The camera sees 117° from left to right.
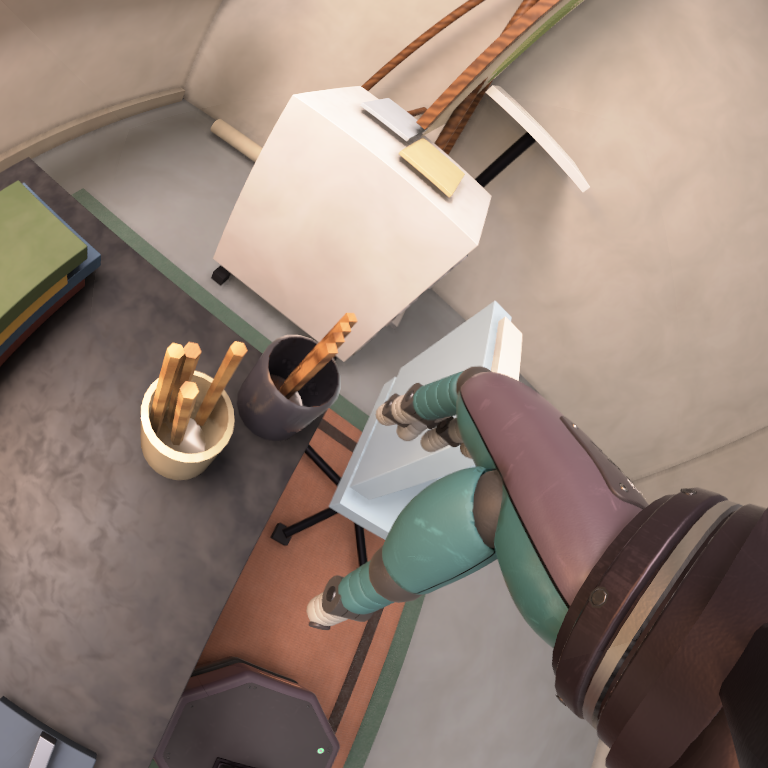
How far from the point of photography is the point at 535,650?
1636 millimetres

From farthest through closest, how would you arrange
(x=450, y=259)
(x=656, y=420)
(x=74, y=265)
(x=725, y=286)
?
(x=656, y=420)
(x=725, y=286)
(x=450, y=259)
(x=74, y=265)

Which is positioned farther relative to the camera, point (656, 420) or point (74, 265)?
point (656, 420)

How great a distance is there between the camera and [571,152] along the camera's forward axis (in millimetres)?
1507

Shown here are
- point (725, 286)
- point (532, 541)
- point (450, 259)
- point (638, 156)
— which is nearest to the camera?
point (532, 541)

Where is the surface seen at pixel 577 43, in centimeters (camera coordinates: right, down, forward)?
(91.0, -160.1, 108.4)

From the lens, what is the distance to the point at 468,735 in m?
1.185

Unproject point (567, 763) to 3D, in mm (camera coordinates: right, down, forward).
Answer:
(1209, 2501, 1352)

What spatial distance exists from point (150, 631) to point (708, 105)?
2.601m

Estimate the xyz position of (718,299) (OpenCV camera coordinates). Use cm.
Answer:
(208.8, -52.7, 165.7)

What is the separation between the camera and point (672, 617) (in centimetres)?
3.8

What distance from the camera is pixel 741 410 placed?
2.063m

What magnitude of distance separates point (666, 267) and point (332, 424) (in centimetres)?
205.5

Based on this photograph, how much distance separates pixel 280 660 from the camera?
3.215 ft

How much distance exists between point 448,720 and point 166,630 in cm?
156.8

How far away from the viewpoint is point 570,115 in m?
1.371

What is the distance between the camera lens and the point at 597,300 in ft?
6.691

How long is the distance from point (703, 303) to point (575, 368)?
1.040 metres

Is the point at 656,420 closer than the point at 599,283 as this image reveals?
No

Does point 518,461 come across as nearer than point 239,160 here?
Yes

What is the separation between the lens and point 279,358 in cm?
52.3

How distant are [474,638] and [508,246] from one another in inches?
82.73

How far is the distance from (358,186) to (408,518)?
108.2cm
